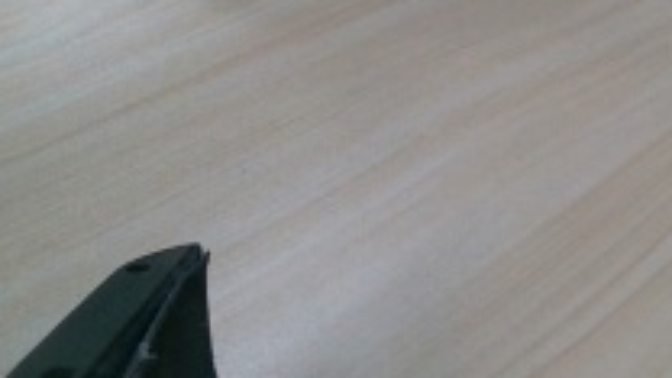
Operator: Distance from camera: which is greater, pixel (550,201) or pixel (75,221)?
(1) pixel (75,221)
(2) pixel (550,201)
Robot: 2
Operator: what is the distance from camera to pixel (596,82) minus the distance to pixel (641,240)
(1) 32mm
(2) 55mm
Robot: 1
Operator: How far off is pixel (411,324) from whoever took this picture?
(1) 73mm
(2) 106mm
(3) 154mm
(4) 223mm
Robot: 3
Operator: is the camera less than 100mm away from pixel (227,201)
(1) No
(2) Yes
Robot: 1
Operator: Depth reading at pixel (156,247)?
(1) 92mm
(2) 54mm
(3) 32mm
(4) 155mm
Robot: 4
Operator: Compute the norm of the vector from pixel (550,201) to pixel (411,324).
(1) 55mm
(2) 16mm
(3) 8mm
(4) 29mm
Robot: 1
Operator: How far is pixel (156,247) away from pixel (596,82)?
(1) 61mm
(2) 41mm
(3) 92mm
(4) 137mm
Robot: 4
